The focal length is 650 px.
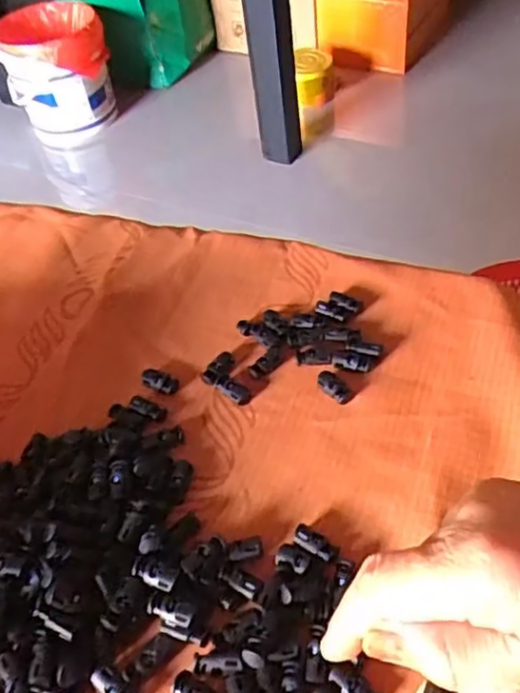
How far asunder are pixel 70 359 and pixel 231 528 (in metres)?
0.193

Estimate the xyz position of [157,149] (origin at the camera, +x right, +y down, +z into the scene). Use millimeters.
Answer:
(-253, -486, 1582)

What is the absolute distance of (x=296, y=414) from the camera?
0.455 metres

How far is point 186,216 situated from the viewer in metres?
1.578

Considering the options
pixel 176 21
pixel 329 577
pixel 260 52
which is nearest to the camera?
pixel 329 577

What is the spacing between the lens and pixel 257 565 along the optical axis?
383 millimetres

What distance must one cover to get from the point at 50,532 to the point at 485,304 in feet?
1.127

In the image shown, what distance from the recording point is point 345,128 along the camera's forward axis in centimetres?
183.6

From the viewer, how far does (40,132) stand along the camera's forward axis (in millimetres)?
1633

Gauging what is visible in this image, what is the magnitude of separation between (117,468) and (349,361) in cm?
17.6

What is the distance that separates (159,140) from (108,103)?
0.530 ft

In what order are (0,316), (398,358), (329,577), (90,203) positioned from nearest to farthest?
1. (329,577)
2. (398,358)
3. (0,316)
4. (90,203)

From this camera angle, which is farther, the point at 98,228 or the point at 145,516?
the point at 98,228

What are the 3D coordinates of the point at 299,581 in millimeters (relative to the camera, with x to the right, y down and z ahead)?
(22, 129, 367)

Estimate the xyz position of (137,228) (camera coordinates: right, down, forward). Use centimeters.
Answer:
(-11.5, -11.1, 60.7)

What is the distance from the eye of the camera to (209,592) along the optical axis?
1.213ft

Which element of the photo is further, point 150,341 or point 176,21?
point 176,21

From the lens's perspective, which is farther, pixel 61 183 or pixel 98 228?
pixel 61 183

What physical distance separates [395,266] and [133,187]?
44.32 inches

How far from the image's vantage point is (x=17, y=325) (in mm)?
550

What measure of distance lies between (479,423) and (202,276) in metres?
0.262

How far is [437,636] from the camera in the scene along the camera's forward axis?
0.774 ft

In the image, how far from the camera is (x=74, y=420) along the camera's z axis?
0.468m
